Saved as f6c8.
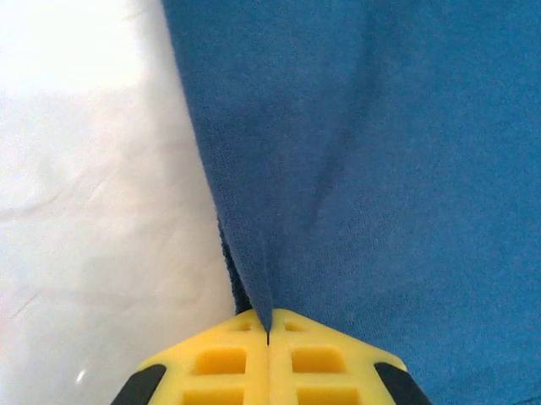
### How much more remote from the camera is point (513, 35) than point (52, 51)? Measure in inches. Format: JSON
{"result_in": 1.1}

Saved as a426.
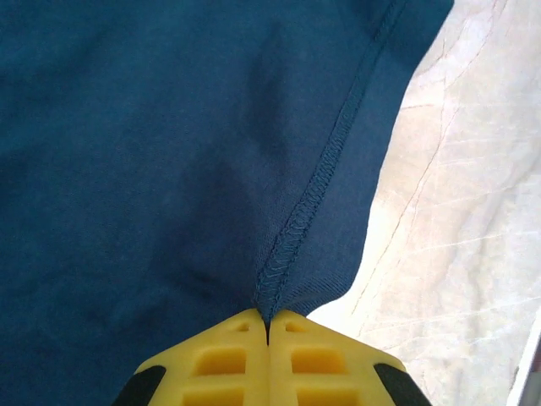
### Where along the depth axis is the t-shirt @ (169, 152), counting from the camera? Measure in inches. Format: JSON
{"result_in": 5.2}

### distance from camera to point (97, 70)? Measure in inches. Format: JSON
{"result_in": 5.0}

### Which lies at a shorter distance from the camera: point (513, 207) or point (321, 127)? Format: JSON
{"result": "point (321, 127)"}

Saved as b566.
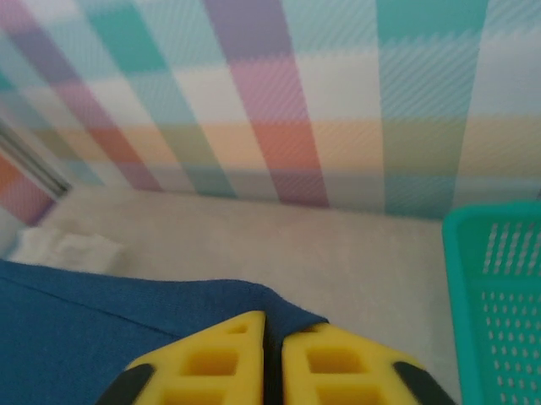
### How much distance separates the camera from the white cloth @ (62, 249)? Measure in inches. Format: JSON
{"result_in": 24.0}

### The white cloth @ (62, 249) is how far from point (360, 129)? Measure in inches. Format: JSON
{"result_in": 22.1}

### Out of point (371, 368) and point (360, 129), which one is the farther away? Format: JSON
{"result": "point (360, 129)"}

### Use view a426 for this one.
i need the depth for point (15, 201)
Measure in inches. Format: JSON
{"result_in": 4.5}

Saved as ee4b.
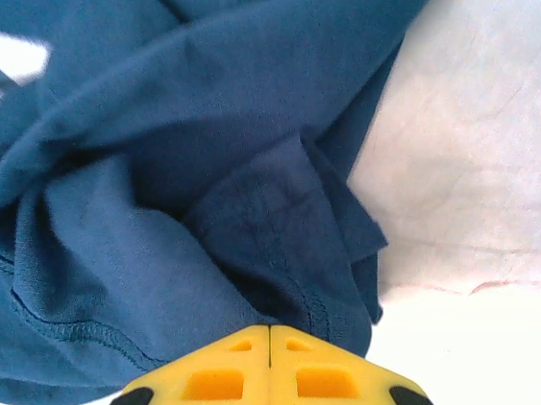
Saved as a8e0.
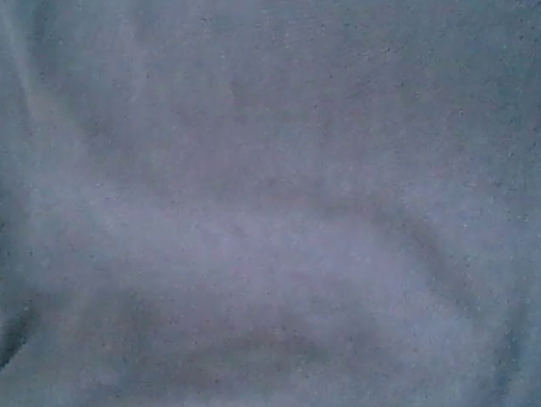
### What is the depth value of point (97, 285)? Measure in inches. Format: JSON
{"result_in": 8.8}

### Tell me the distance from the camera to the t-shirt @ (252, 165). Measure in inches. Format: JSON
{"result_in": 7.5}

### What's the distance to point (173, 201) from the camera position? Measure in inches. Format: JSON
{"result_in": 8.1}

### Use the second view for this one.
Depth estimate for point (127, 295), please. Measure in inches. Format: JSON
{"result_in": 4.8}

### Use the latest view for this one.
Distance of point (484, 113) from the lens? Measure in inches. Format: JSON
{"result_in": 6.3}

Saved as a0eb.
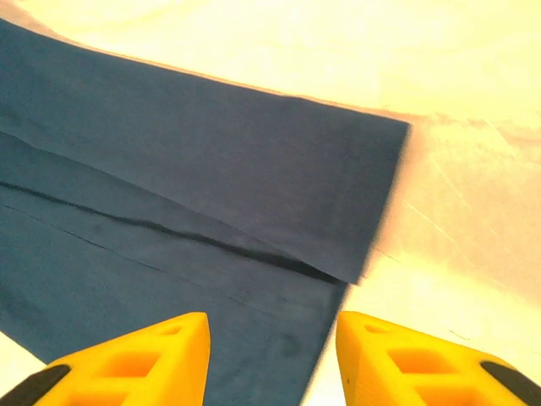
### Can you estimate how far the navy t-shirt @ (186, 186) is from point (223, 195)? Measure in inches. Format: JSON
{"result_in": 1.1}

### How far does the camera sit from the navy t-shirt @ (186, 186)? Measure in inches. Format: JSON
{"result_in": 8.7}

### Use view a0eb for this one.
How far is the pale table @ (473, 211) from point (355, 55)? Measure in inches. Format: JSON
{"result_in": 4.5}

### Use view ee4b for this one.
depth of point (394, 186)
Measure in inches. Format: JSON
{"result_in": 5.3}

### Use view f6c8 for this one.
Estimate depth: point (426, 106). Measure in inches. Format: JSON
{"result_in": 3.9}

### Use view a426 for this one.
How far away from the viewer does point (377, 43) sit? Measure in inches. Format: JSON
{"result_in": 6.4}

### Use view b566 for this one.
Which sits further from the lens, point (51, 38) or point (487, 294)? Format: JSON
{"result": "point (51, 38)"}

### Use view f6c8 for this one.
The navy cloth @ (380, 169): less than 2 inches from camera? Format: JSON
{"result": false}

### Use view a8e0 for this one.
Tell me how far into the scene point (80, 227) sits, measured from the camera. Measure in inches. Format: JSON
{"result_in": 8.9}

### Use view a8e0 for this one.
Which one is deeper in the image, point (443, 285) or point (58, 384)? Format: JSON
{"result": "point (58, 384)"}

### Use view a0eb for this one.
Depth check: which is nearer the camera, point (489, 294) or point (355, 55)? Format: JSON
{"result": "point (489, 294)"}

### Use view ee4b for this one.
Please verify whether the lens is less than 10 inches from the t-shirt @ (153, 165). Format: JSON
{"result": true}

